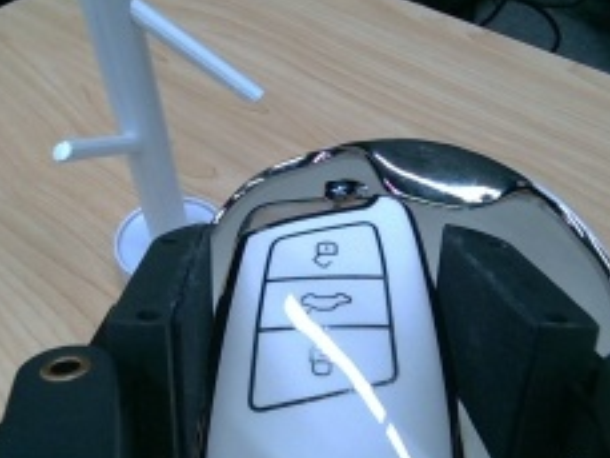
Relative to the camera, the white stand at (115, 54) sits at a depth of 0.20 m.
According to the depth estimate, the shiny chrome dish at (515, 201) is 0.17 m from the camera.
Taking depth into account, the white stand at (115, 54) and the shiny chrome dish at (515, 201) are 0.14 m apart.
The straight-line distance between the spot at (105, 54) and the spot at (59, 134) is 0.18 m.
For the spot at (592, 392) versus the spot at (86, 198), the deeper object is the spot at (86, 198).
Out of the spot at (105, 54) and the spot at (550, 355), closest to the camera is the spot at (550, 355).
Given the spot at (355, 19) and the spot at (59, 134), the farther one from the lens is the spot at (355, 19).
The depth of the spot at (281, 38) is 0.44 m.
